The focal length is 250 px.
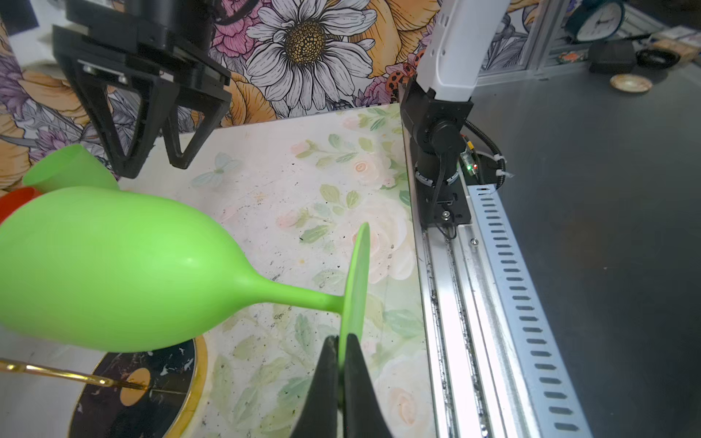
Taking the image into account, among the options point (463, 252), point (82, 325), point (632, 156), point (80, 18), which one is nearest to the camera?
point (82, 325)

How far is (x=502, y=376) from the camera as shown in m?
0.252

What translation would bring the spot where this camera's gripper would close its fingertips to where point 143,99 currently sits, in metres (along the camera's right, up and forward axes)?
(-0.133, 0.121, 0.072)

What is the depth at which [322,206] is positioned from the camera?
0.438 m

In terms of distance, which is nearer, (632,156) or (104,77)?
(104,77)

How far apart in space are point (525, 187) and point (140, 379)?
57.9 cm

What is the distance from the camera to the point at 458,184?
0.394 m

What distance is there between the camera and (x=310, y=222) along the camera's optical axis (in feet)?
1.383

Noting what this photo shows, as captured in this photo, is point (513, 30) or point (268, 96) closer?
point (513, 30)

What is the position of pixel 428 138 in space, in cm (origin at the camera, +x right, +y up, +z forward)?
(11.5, 8.9, 32.6)

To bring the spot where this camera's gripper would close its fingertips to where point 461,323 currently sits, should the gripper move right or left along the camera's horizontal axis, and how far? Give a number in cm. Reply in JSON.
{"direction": "right", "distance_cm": 14.2}

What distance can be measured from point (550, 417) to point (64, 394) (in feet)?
1.887

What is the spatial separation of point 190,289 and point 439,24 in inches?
12.74

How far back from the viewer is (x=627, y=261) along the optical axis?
29.2cm

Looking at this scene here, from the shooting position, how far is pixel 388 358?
28.1cm

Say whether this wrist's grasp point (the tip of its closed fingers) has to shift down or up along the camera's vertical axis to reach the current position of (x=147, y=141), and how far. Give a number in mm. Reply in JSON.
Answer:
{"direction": "up", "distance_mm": 98}

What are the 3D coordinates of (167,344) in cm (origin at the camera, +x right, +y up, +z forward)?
(-7.2, -5.2, 10.2)

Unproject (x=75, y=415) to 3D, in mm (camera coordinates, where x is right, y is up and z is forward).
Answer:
(-313, -226, 290)

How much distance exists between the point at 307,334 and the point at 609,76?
71.7 cm

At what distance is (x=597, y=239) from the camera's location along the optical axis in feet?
1.024

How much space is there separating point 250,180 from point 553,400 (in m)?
0.537

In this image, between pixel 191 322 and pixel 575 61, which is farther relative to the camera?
pixel 575 61

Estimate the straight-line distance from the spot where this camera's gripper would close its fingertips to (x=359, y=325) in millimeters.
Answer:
25

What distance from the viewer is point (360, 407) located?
2.44 inches

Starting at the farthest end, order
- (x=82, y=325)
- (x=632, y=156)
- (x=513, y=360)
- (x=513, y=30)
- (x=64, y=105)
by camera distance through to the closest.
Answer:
1. (x=64, y=105)
2. (x=513, y=30)
3. (x=632, y=156)
4. (x=513, y=360)
5. (x=82, y=325)

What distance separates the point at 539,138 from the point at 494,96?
5.79 inches

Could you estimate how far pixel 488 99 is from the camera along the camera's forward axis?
525mm
